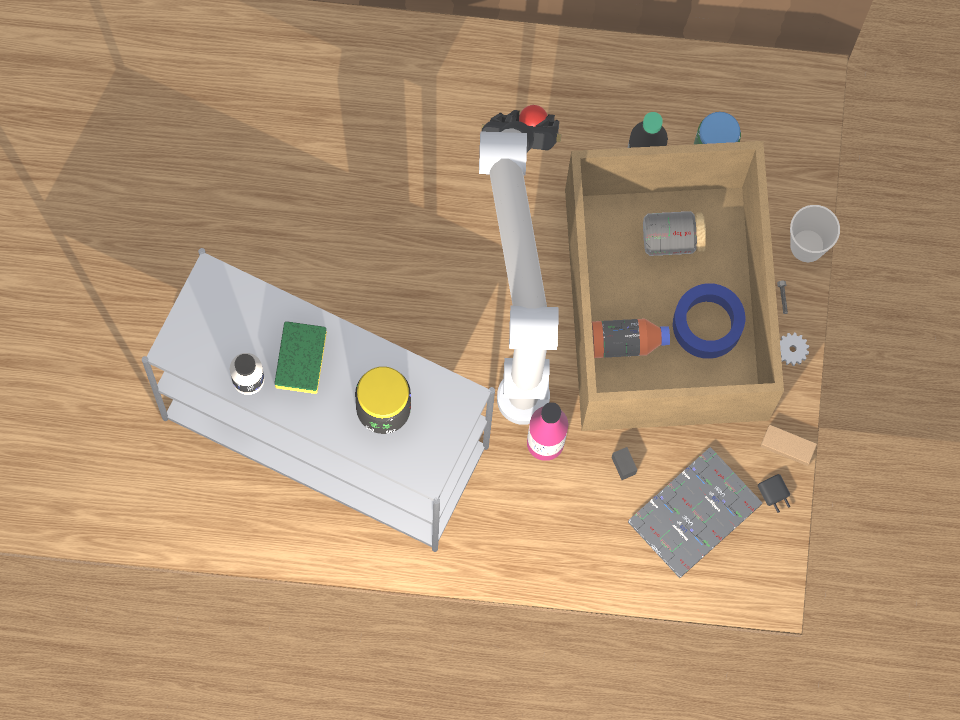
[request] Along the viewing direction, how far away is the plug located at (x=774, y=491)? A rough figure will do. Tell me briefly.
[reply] Around 524 cm.
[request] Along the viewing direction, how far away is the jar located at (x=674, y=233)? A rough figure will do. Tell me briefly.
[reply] Around 528 cm.
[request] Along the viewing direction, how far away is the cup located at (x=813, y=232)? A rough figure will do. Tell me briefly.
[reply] Around 536 cm.
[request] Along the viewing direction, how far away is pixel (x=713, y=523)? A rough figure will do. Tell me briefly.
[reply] Around 523 cm.
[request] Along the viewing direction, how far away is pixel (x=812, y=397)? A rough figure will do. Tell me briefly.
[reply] Around 530 cm.
